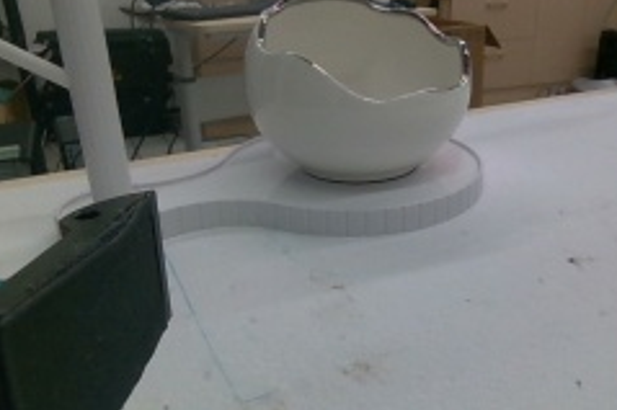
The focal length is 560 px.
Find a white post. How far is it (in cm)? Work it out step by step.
Pixel: (78, 42)
Edge pixels: (60, 39), (105, 29)
Size in pixels = √((105 - 60)² + (39 - 29)²) = 46 px
Physical size ≈ 2.0 cm
Depth = focal length × physical size / size in pixels = 560 × 2.0 / 46 = 24.3 cm
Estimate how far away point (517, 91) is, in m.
3.28
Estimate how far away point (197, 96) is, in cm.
180.5
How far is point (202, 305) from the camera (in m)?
0.24
